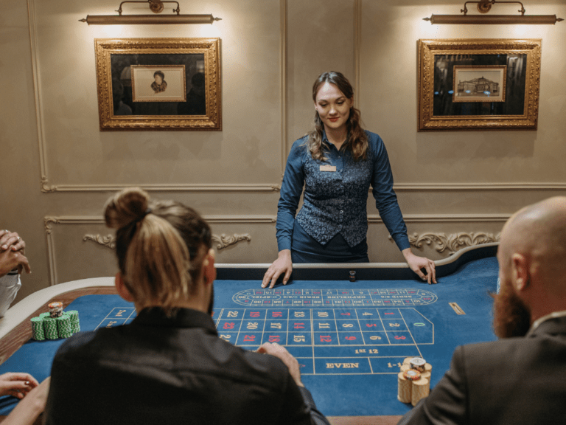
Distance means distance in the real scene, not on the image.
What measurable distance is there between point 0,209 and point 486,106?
4500 millimetres

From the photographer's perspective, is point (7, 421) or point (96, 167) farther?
point (96, 167)

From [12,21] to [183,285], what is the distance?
13.6ft

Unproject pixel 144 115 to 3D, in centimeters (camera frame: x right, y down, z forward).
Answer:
(-121, -85, 398)

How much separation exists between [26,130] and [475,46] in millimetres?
4040

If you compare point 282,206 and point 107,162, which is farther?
point 107,162

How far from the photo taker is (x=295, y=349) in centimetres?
157

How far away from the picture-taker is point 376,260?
13.3ft

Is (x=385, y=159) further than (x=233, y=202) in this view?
No

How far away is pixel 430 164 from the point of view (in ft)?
12.8

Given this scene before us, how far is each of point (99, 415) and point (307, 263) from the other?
1.74 m

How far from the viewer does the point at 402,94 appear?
383cm

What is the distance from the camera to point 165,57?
3885 mm

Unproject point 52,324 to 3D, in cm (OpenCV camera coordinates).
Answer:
(-85, 41, 170)

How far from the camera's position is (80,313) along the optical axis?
77.7 inches

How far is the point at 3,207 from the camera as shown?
4220mm

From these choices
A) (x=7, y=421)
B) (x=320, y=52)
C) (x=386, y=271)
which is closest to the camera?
(x=7, y=421)

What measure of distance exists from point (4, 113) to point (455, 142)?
404cm

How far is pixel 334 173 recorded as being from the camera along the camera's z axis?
2549mm

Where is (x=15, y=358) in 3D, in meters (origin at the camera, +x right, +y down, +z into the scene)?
(-0.90, 0.50, 1.56)

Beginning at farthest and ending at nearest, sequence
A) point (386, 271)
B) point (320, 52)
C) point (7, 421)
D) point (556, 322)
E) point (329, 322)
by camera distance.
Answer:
point (320, 52), point (386, 271), point (329, 322), point (7, 421), point (556, 322)

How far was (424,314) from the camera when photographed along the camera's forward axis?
1831 millimetres

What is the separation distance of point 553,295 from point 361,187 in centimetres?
175
